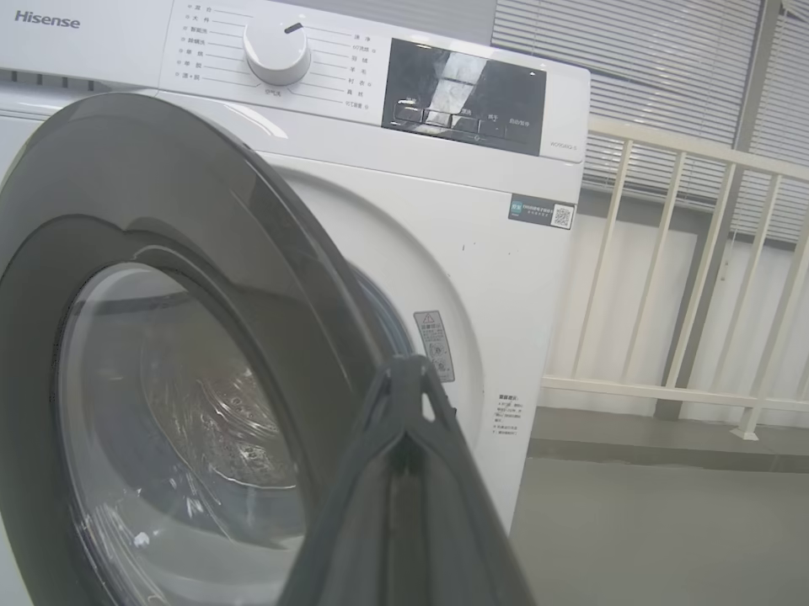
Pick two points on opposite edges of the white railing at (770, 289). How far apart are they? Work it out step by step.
True span ≈ 89.5 cm
Endpoints: (738, 435), (798, 166)
Span in pixels = sqrt((798 - 738)^2 + (435 - 166)^2) = 276 px
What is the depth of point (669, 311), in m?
1.362
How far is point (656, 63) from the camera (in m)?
1.137
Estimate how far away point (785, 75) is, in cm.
116.9
